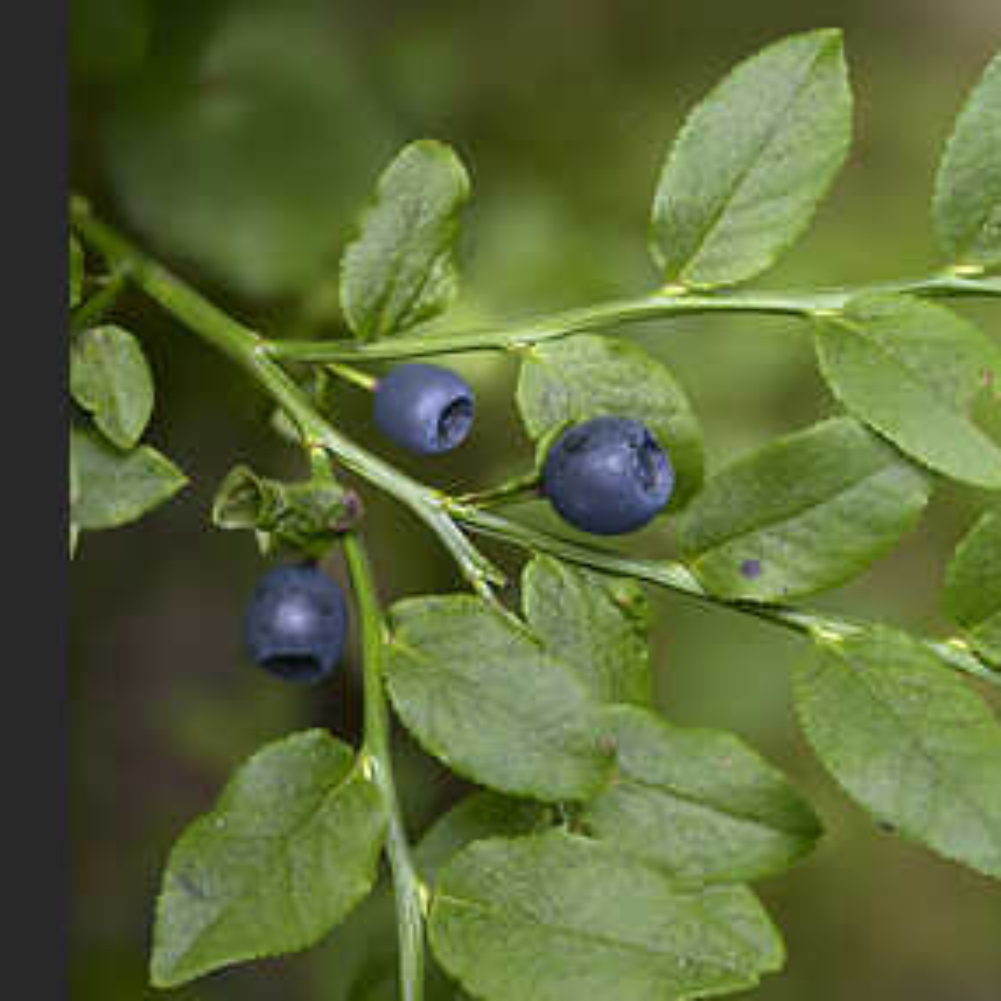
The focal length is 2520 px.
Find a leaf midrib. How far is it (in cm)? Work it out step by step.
Location: (754, 162)
Edge pixels: (680, 274), (827, 40)
Size in pixels = √((827 − 680)² + (274 − 40)²) = 276 px
True size ≈ 1.7 cm
Distance from the camera = focal length × true size / size in pixels = 2520 × 1.7 / 276 = 15.5 cm
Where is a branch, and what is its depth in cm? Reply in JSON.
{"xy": [740, 302], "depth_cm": 16.0}
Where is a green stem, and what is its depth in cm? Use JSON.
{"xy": [596, 558], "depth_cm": 15.8}
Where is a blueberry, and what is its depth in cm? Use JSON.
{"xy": [607, 477], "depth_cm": 14.9}
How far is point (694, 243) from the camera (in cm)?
16.0
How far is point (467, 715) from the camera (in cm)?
15.0
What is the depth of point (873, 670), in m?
0.155
